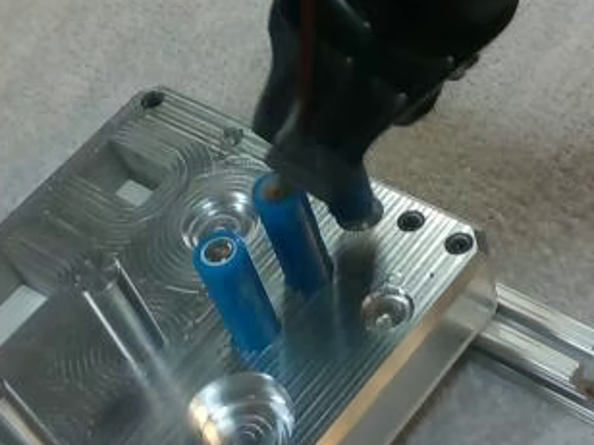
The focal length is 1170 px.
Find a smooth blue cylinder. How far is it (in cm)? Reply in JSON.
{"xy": [224, 261], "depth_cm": 38.2}
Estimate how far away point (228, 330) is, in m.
0.417
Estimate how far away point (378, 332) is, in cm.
41.2
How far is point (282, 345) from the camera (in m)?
0.418
